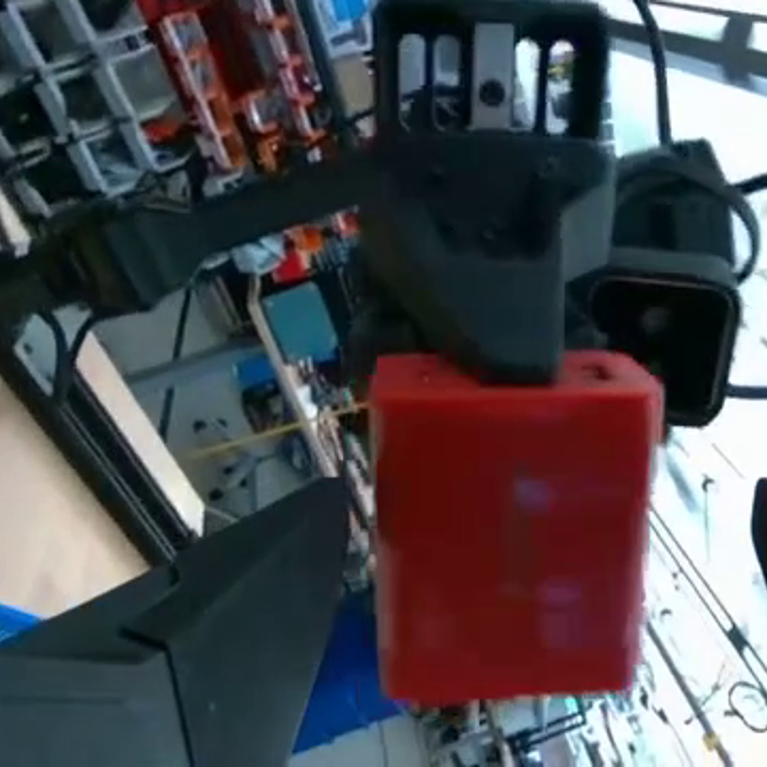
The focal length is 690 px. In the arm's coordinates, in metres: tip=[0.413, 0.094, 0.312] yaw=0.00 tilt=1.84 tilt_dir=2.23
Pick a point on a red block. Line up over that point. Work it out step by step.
Red block: pixel (512, 523)
Spot straight below the gripper: (550, 505)
Offset right in the image ≈ -0.001 m
Offset up in the image ≈ 0.009 m (measured in the arm's xy plane; from this camera angle, the point appears below the landing spot)
Image right, in the arm's axes = (cos(yaw), sin(yaw)) = (cos(0.00), sin(0.00)) = (1.000, 0.000)
Image up, in the arm's axes = (-sin(yaw), cos(yaw)) = (0.000, 1.000)
Move = offset right × image right + offset up × image up = -0.001 × (1.000, 0.000) + 0.009 × (0.000, 1.000) = (-0.001, 0.009) m
Goal = tip + move = (0.413, 0.094) + (-0.001, 0.009) = (0.412, 0.103) m
Length of the move = √((-0.001)² + 0.009²) = 0.009 m
Lined up already (within 0.02 m)? 0.009 < 0.02, so yes
